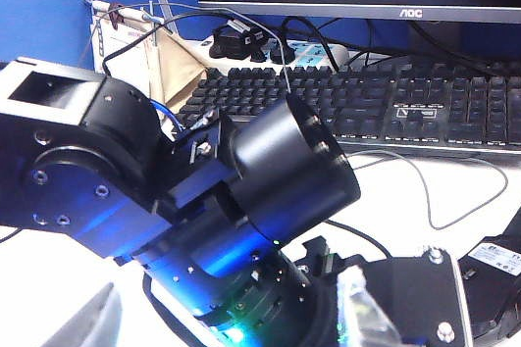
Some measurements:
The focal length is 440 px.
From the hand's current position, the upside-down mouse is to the right.
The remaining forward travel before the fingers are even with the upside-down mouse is 15.9 centimeters.
